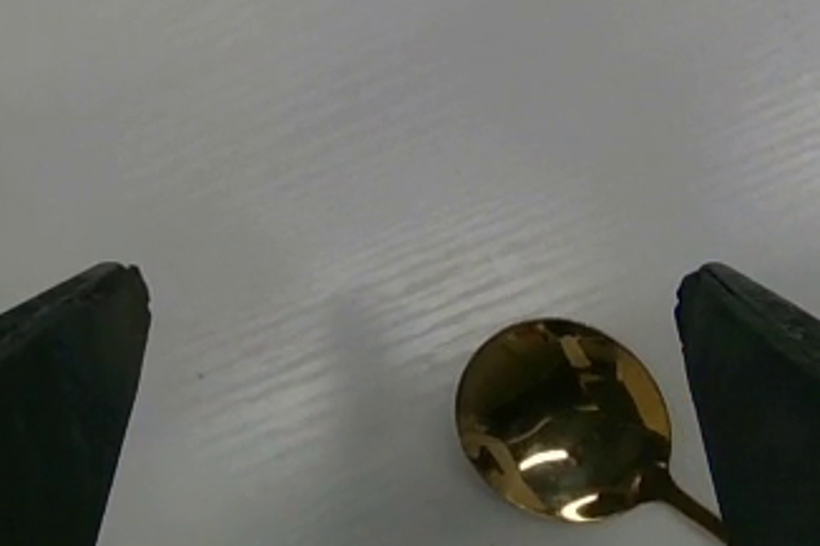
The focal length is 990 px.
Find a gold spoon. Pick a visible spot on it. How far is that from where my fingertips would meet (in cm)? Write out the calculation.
Where the fingertips would meet: pixel (408, 282), depth ≈ 14.9 cm
Gold spoon: pixel (559, 411), depth ≈ 18.8 cm
Forward = object depth − fingertip depth = 18.8 − 14.9 = 3.9 cm
Right of the fingertips ≈ 2.7 cm
Down from the fingertips ≈ 2.9 cm
Total distance = √(forward² + right² + down²) = √(3.9² + 2.7² + 2.9²) = 5.6 cm
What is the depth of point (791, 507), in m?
0.10
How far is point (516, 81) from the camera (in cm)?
22.6
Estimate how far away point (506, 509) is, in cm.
21.0
